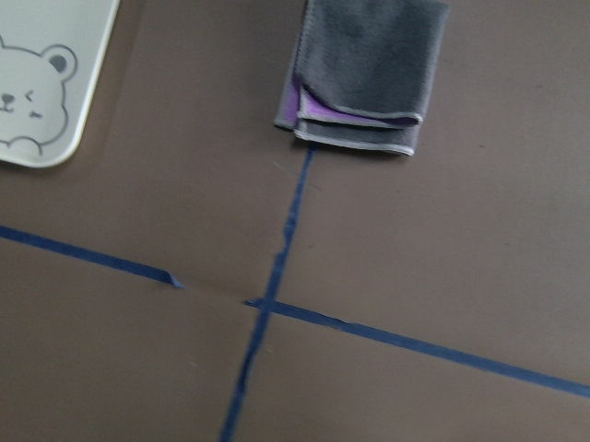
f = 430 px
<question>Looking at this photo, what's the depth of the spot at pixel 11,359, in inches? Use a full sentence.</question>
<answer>The camera sees the spot at pixel 11,359 at a depth of 14.1 inches.</answer>
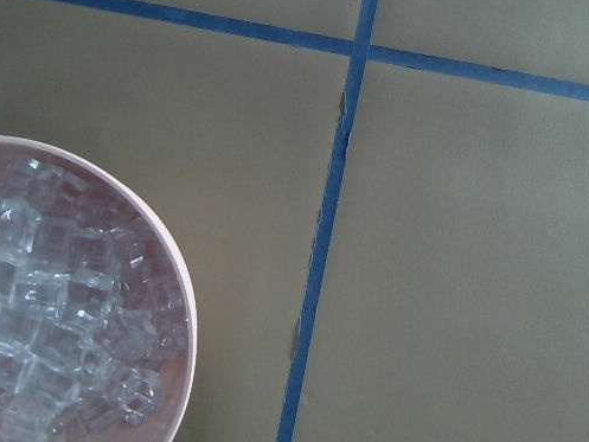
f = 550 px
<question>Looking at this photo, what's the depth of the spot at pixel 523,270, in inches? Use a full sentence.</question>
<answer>The camera sees the spot at pixel 523,270 at a depth of 14.0 inches.</answer>
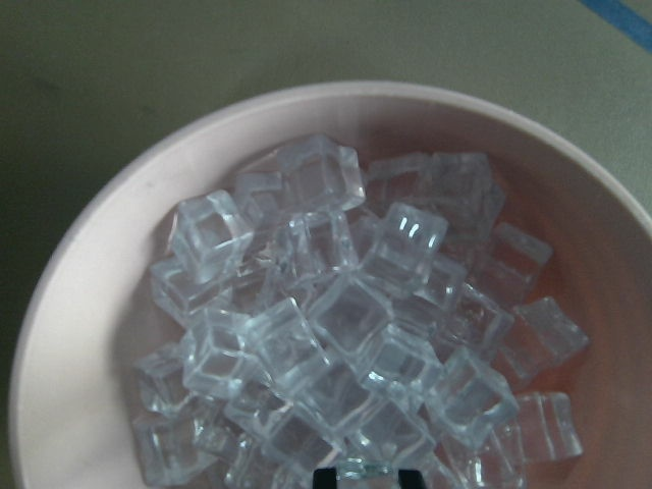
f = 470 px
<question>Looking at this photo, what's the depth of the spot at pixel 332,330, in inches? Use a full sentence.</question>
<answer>The camera sees the spot at pixel 332,330 at a depth of 6.5 inches.</answer>
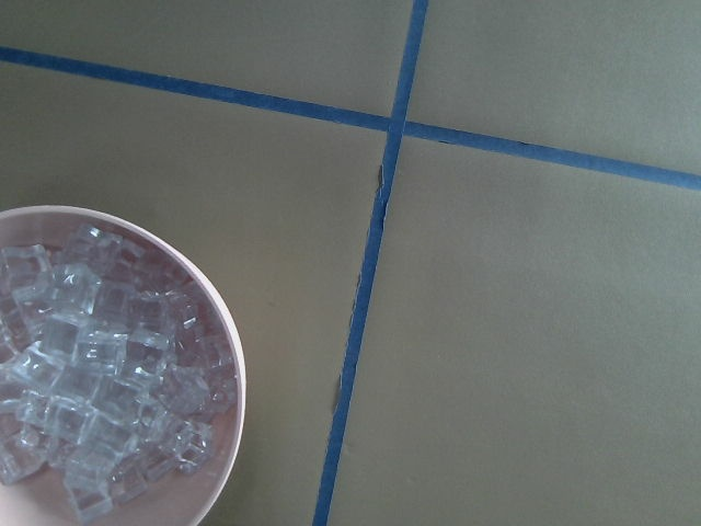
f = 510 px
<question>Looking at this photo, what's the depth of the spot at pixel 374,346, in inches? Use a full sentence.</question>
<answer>The camera sees the spot at pixel 374,346 at a depth of 14.2 inches.</answer>
